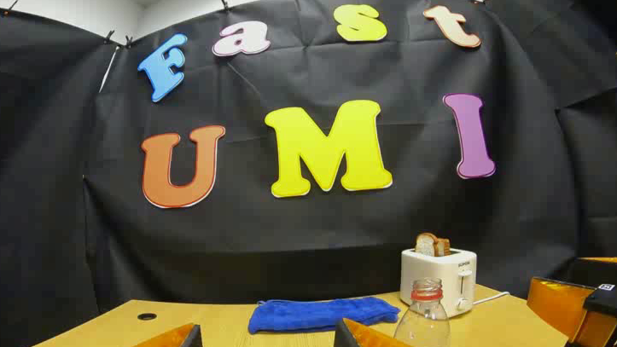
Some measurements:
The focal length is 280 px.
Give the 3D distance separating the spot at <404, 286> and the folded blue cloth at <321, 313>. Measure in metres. Somewhere around 0.233 m.
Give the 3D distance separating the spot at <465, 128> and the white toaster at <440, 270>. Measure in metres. Somewhere around 0.514 m.
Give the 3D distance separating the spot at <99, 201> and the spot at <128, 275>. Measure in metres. Somewhere around 0.311 m.
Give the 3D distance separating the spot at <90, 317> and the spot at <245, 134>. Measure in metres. Somewhere around 0.881 m.
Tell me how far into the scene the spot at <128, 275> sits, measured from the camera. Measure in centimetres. About 68.7 cm from the camera.
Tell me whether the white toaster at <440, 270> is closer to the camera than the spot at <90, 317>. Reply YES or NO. YES
